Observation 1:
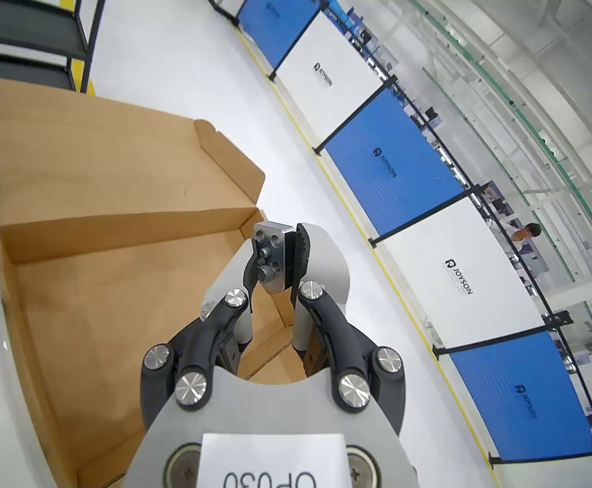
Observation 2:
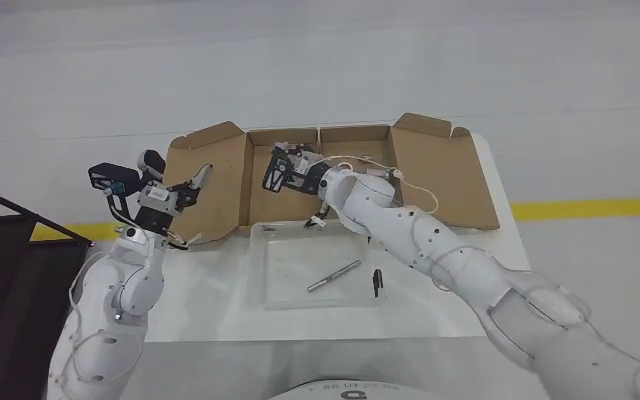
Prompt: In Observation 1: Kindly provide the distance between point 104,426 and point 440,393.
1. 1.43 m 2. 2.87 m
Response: 2.

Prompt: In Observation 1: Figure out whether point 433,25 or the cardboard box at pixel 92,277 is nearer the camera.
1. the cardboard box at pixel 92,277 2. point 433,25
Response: 1.

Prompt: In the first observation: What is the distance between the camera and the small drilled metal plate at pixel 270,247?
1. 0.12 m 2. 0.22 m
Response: 1.

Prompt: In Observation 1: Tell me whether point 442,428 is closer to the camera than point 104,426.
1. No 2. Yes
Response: 1.

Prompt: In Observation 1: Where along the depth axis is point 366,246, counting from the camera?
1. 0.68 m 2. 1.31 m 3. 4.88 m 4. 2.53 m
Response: 4.

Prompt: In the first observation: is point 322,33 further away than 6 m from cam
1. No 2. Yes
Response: 1.

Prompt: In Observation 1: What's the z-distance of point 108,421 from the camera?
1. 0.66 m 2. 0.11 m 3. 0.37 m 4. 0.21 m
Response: 4.

